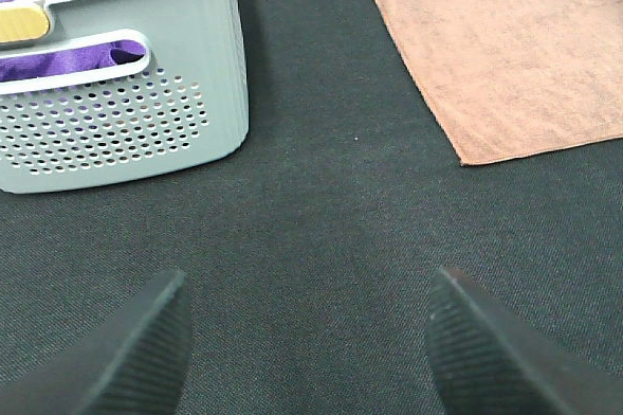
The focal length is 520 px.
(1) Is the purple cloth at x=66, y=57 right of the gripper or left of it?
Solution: left
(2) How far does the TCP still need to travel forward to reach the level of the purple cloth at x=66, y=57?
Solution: 275 millimeters
